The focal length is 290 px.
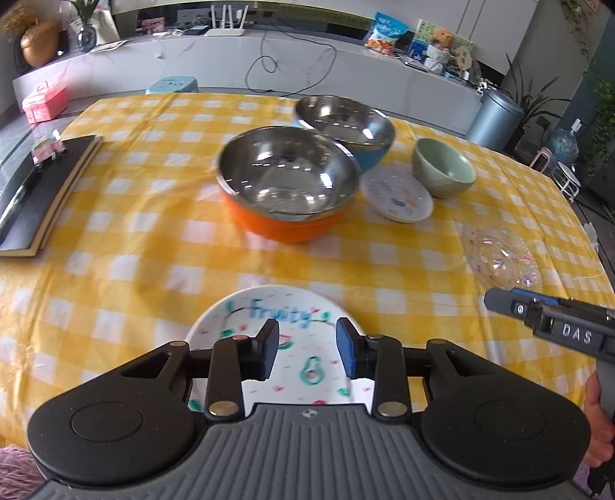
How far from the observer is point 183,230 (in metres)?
0.277

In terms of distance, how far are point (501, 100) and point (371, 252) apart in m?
1.563

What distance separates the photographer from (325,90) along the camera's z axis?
1.362 metres

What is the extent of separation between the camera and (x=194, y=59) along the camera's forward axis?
3.789 feet

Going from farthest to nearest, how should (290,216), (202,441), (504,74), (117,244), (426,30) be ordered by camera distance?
(504,74) → (426,30) → (117,244) → (290,216) → (202,441)

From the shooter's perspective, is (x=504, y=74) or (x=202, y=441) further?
(x=504, y=74)

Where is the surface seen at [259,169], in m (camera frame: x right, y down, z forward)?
(-0.049, -0.089, 0.278)

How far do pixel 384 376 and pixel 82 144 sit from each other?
1.535 ft

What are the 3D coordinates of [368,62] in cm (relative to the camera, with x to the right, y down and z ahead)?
(31.7, -101.3, 122.8)

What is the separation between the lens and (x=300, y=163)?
290 millimetres

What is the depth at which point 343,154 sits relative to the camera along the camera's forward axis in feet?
0.900

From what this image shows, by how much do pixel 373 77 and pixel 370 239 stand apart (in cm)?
138.3

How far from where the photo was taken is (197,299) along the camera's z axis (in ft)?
0.778

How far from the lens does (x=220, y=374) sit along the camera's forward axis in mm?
75

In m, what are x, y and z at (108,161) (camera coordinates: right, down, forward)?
(-0.283, -0.136, 0.320)

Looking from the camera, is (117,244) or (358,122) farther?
(358,122)

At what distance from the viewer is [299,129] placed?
0.284 meters

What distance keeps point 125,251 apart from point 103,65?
1682 millimetres

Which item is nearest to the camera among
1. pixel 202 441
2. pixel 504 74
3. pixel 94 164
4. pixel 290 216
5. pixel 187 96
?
pixel 202 441

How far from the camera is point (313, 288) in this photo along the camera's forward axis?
0.267 m

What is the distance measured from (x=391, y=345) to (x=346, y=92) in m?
1.592

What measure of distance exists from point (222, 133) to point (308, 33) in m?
1.394
